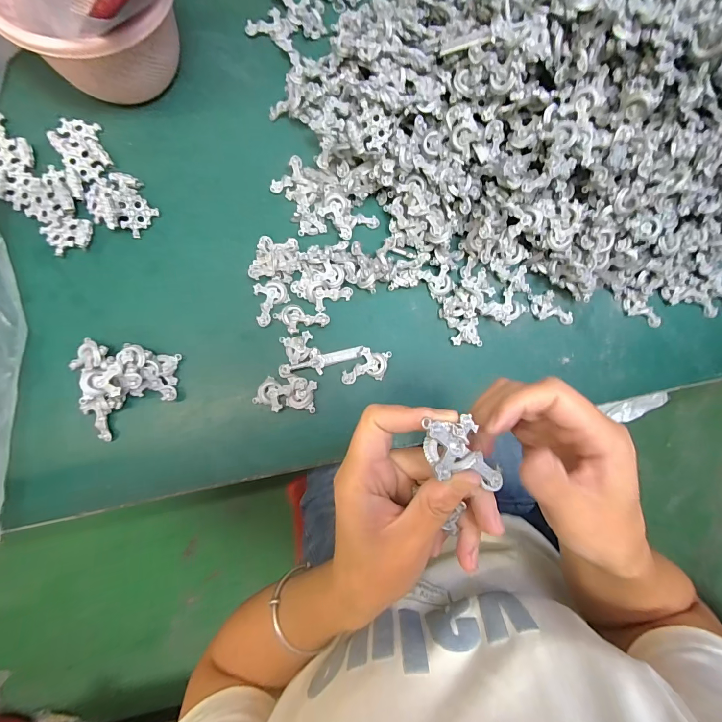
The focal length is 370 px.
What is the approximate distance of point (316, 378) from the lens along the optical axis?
1.141 feet

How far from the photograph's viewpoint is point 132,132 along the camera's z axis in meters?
0.369

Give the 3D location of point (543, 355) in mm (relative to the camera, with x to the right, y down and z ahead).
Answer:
(189, -5, 376)

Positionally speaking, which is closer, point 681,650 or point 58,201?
point 681,650

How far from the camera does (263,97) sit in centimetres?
38.7

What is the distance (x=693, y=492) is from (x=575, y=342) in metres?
1.258

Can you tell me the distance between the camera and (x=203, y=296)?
36.2 cm

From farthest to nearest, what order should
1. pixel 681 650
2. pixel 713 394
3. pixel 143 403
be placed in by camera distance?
pixel 713 394
pixel 143 403
pixel 681 650

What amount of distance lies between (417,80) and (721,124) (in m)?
0.263

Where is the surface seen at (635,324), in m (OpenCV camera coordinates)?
(0.291, -0.037, 0.385)

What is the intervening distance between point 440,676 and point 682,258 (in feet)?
1.464

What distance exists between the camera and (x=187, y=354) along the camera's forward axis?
13.77 inches

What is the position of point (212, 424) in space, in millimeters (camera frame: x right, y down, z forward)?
(-136, 59, 339)

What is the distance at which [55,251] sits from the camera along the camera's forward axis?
0.343 metres

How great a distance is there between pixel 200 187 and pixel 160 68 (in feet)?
0.345

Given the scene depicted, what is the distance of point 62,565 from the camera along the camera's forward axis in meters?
1.029

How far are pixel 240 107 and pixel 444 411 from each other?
1.271ft

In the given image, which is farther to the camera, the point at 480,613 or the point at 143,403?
the point at 143,403

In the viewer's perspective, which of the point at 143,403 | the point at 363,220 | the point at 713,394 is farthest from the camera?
the point at 713,394

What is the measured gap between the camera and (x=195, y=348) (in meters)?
0.352

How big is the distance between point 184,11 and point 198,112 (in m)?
0.118

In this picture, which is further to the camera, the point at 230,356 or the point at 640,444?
the point at 640,444

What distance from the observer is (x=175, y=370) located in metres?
0.341
